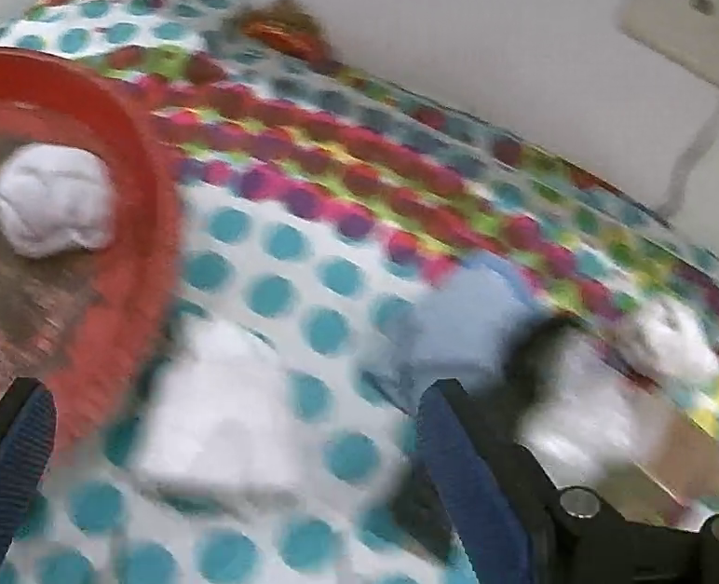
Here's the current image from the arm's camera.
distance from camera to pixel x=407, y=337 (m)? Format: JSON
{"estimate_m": 0.25}
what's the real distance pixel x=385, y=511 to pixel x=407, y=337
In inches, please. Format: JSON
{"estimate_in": 3}
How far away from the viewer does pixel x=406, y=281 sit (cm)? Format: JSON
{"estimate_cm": 31}
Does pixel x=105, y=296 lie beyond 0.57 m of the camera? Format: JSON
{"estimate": false}
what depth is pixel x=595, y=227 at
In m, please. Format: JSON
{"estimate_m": 0.37}
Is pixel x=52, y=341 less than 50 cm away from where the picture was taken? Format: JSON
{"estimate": true}
